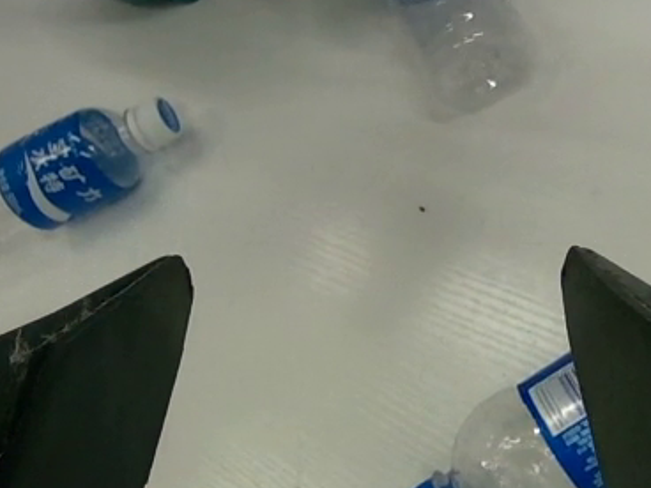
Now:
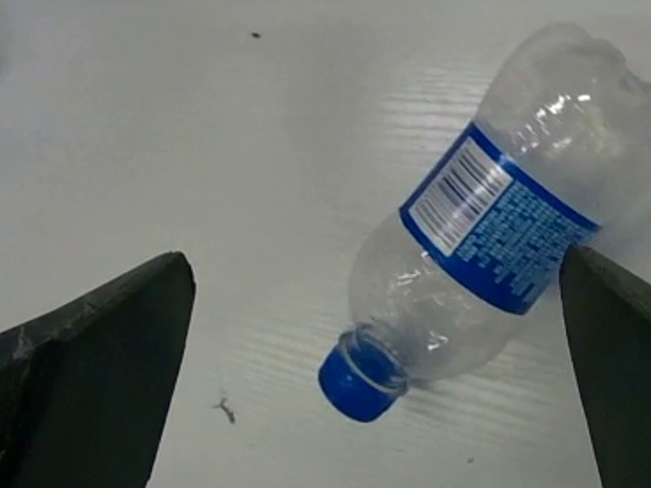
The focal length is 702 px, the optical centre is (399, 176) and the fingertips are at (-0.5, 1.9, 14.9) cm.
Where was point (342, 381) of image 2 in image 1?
out of view
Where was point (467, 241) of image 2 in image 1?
[573, 429]
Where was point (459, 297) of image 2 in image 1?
[551, 471]
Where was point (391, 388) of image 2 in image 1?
out of view
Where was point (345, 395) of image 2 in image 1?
out of view
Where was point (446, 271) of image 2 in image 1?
[550, 447]
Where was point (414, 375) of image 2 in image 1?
out of view
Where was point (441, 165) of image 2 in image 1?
[562, 363]
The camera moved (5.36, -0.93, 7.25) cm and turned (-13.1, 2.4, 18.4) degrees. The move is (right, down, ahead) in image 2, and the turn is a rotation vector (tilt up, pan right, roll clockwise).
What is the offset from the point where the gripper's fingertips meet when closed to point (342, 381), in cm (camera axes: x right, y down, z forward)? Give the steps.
In image 1: out of view, so can't triangulate
Estimated depth: about 25.0 cm
Right of the camera = (x - centre x) * depth / focal length = (342 - 399) * 25.0 / 702 = -2.0 cm
Down from the camera = (y - centre y) * depth / focal length = (381 - 176) * 25.0 / 702 = 7.3 cm
Offset = (right, down, depth) - fingertips = (-2.0, 7.3, 25.0) - (-0.5, 1.9, 14.9) = (-1.5, 5.4, 10.1) cm
Between the fingers? no
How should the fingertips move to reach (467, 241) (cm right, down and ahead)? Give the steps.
In image 1: (573, 429)
Lens distortion: small
With the camera's turn undone = (573, 429) rotated by (13.1, -2.4, -18.4) degrees = (578, 201)
Shift in x = 578 - 467 = 111 px
Pixels from centre = 578 - 399 = 179 px
Depth = (focal length * move right - pixels from centre * move ahead) / shift = (702 * 5.36 - 179 * 7.25) / 111 = (3762.72 - 1297.75) / 111 = 2464.97 / 111 = 22.2 cm
Right of the camera = (x - centre x) * depth / focal length = (467 - 399) * 22.2 / 702 = 2.2 cm
Down from the camera = (y - centre y) * depth / focal length = (241 - 176) * 22.2 / 702 = 2.1 cm
Offset = (right, down, depth) - fingertips = (2.2, 2.1, 22.2) - (-0.5, 1.9, 14.9) = (2.7, 0.2, 7.3) cm
Between the fingers? no
